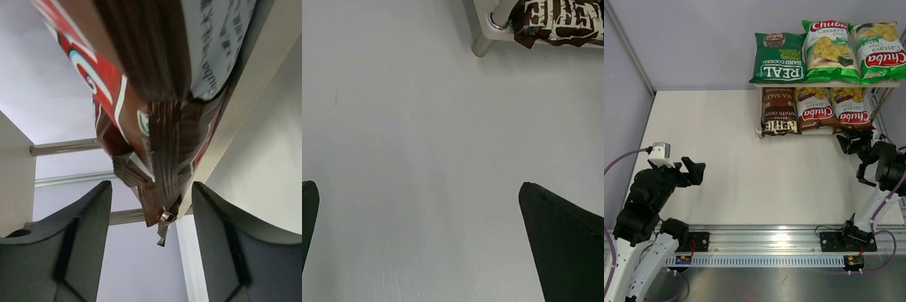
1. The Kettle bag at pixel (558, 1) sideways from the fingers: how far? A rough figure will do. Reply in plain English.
Maybe 175 mm right.
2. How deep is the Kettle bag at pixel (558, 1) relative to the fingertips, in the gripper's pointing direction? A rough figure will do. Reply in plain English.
357 mm along the approach axis.
